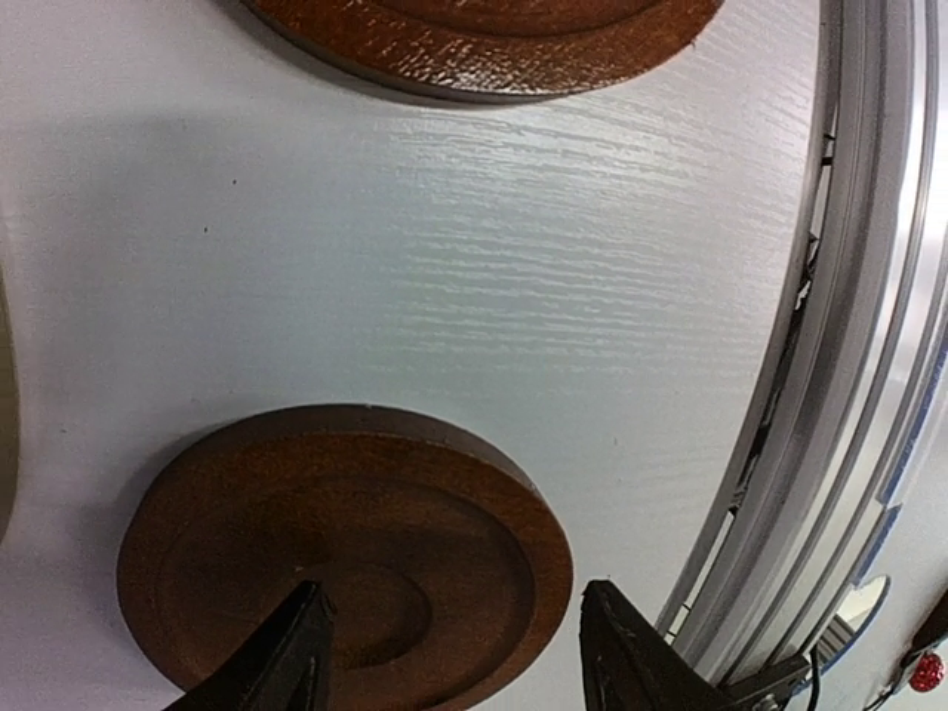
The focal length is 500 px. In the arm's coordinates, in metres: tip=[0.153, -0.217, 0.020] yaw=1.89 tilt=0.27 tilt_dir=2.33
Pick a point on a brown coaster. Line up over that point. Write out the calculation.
Brown coaster: at (436, 548)
Going straight down, the gripper lands at: (445, 570)
Offset right in the image ≈ -0.002 m
Offset up in the image ≈ 0.007 m
Image right, in the arm's axes = (cos(yaw), sin(yaw)) = (cos(1.89), sin(1.89)) = (-0.314, 0.949)
Image up, in the arm's axes = (-sin(yaw), cos(yaw)) = (-0.949, -0.314)
Move = offset right × image right + offset up × image up = -0.002 × (-0.314, 0.949) + 0.007 × (-0.949, -0.314) = (-0.006, -0.004) m
Goal = tip + move = (0.153, -0.217) + (-0.006, -0.004) = (0.147, -0.221) m
Distance to move = √((-0.006)² + (-0.004)²) = 0.007 m
Lined up already (within 0.02 m)? 0.007 < 0.02, so yes
